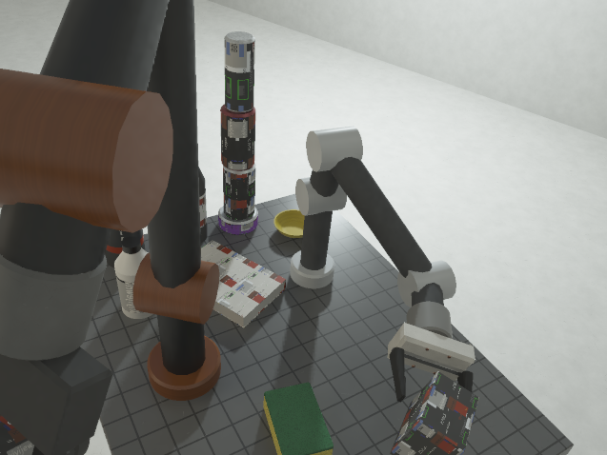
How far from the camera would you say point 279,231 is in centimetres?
116.7

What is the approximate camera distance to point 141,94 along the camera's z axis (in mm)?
316

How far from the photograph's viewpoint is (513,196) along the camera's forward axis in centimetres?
254.4

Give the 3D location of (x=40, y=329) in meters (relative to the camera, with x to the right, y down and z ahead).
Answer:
(-0.166, 0.065, 0.349)

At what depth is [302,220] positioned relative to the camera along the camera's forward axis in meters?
1.222

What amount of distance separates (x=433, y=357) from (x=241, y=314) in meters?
0.344

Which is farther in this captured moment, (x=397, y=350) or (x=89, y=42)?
(x=397, y=350)

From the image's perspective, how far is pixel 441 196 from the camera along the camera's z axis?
8.200ft

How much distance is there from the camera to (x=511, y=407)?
2.905 ft

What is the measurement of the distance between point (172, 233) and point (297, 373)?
1.168 feet

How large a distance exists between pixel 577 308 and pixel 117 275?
5.544 ft

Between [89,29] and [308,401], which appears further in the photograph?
[308,401]

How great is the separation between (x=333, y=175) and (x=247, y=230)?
329 mm

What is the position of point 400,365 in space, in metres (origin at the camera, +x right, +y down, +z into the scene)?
(0.132, 0.188, 0.751)

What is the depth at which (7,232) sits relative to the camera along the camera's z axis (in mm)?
333

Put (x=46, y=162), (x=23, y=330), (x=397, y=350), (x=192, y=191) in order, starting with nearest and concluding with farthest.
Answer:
(x=46, y=162) → (x=23, y=330) → (x=192, y=191) → (x=397, y=350)

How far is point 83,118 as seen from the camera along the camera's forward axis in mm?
301
